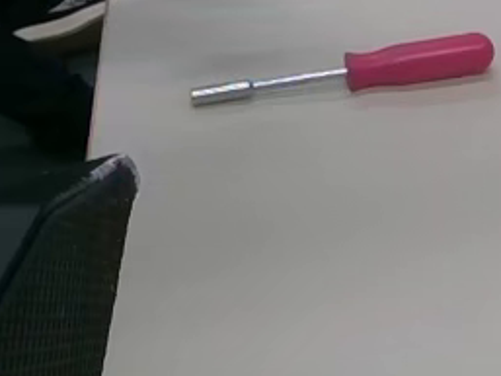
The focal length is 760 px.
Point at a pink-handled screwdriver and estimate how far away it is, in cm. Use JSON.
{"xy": [445, 57], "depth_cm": 42.6}
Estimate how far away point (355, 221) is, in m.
0.357
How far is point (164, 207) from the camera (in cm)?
36.9
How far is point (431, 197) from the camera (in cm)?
36.5
